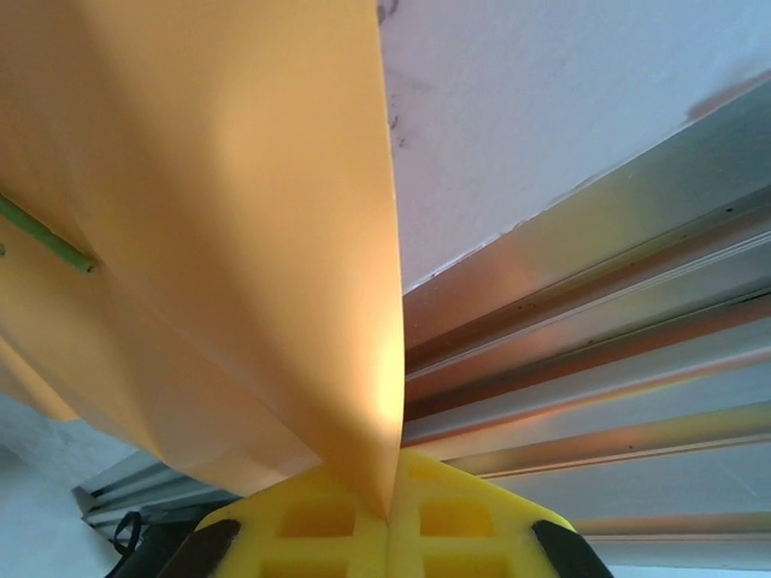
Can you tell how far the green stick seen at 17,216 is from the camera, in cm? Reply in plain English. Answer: The green stick seen at 17,216 sits about 15.4 cm away.
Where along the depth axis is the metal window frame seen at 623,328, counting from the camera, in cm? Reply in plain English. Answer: The metal window frame seen at 623,328 sits about 9.7 cm away.
